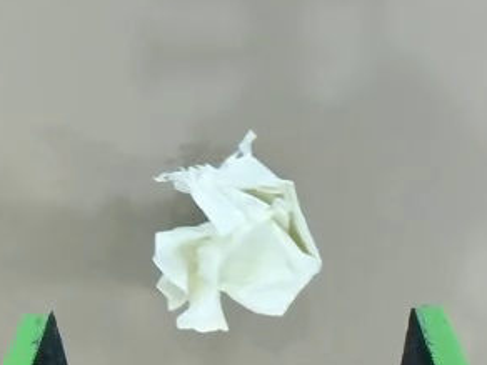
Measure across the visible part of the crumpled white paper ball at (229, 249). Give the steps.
Physical size ≈ 5.5 cm
Edge pixels: (199, 165), (252, 310)
Apparent size = √((252 - 199)² + (310 - 165)²) = 154 px
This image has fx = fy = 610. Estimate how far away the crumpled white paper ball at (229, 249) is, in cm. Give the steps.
Distance = focal length · physical size / apparent size = 610 · 5.5 / 154 = 21.8 cm
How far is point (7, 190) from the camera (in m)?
0.220
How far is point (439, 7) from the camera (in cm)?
20.6
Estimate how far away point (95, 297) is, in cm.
22.5
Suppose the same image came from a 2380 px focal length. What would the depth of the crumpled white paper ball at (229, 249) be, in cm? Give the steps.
Distance = focal length · physical size / apparent size = 2380 · 5.5 / 154 = 85.0 cm
